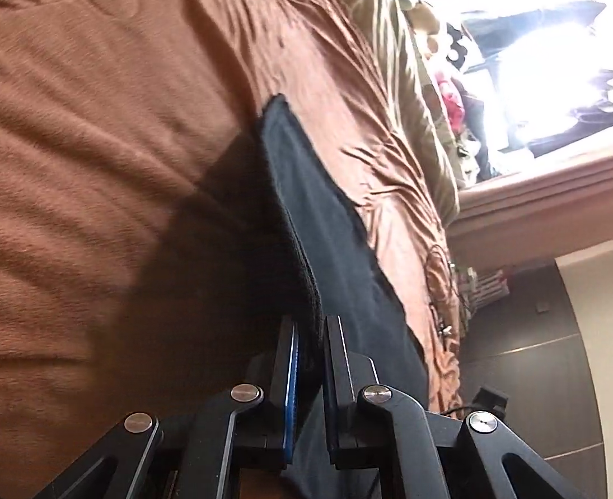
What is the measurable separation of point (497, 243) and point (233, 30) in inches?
80.97

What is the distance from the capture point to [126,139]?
181mm

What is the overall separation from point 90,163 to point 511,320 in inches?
89.72

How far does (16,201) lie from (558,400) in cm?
211.3

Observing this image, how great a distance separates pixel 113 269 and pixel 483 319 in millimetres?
2275

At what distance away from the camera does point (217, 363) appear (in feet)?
0.671

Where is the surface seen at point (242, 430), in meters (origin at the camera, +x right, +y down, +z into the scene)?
(-0.015, 0.041, 0.071)

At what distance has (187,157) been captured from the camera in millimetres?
230

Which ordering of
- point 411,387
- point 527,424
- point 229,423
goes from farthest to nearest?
point 527,424, point 411,387, point 229,423

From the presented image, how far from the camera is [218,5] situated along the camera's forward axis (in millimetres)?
306

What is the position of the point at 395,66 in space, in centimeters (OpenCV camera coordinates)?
(30.1, -61.3, 102.0)

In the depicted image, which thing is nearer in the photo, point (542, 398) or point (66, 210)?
point (66, 210)

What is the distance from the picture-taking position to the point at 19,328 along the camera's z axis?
0.337 feet

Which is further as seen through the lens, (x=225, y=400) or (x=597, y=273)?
(x=597, y=273)

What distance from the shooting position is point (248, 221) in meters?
0.273

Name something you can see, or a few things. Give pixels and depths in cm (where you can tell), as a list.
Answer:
- bedspread (52, 127): 13.2 cm
- bright window (572, 59)

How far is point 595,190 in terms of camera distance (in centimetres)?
149.2

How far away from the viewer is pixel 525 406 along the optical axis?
1458mm
